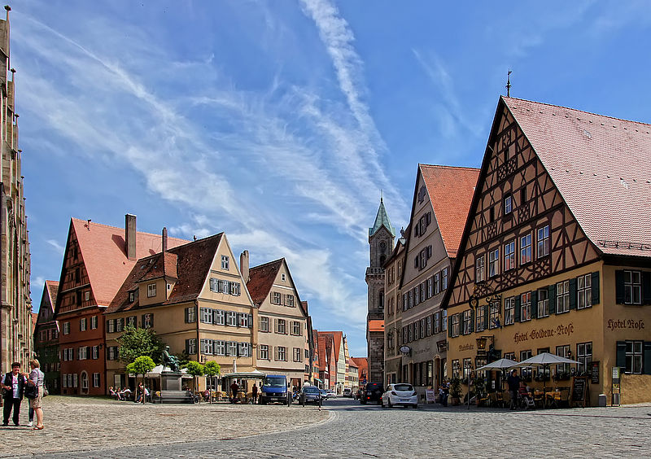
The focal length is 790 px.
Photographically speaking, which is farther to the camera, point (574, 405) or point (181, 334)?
point (181, 334)

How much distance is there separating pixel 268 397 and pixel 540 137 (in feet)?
72.1

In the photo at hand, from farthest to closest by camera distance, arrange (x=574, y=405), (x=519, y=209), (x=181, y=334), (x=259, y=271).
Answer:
1. (x=259, y=271)
2. (x=181, y=334)
3. (x=519, y=209)
4. (x=574, y=405)

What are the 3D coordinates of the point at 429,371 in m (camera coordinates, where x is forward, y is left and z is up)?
(48.56, -6.37, -8.71)

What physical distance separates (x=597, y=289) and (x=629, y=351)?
2412 millimetres

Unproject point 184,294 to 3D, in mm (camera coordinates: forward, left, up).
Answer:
(57656, 10287, -4713)

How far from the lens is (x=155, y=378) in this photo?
168ft

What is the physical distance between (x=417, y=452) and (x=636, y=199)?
22483mm

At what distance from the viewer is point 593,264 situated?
2791 cm

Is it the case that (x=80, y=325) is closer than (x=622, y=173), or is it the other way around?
(x=622, y=173)

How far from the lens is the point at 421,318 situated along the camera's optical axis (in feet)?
166

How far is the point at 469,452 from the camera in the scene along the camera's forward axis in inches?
461

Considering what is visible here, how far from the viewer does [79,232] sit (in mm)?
67438

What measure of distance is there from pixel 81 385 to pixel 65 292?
8850 millimetres

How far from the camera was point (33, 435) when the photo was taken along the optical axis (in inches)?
605

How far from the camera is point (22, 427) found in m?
17.6

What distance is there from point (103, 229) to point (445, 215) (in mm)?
35389

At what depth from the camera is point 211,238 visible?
60.2m

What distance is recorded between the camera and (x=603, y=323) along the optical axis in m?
27.2

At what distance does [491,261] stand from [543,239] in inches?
228

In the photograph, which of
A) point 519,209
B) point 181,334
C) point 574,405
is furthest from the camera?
point 181,334

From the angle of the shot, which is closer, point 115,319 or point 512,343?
point 512,343

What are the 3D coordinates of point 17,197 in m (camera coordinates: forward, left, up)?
(47.09, 18.33, 1.91)
